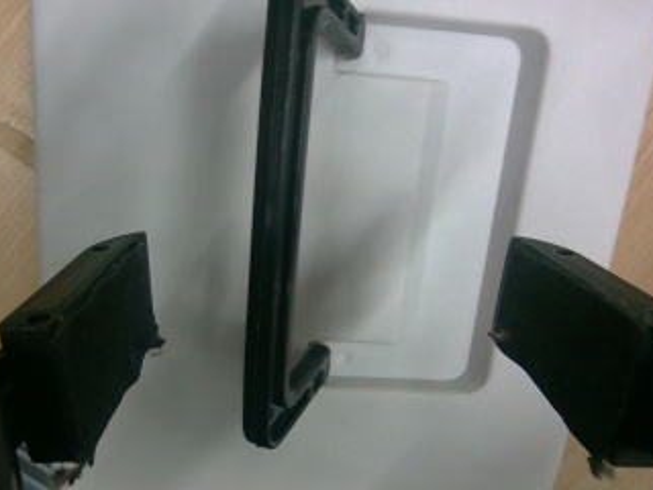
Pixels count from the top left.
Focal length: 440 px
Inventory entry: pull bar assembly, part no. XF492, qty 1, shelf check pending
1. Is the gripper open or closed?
It is open.
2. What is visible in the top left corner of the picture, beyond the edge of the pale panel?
A wooden surface
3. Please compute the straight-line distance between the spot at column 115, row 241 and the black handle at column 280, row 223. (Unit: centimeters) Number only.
3.6
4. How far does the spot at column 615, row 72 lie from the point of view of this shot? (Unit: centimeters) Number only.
13.6
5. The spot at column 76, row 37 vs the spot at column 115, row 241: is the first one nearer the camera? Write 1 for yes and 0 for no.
0
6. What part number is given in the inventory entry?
The part number is XF492.
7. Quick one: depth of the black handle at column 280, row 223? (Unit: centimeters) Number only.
9.0
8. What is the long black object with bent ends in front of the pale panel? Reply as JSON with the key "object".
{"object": "handle"}
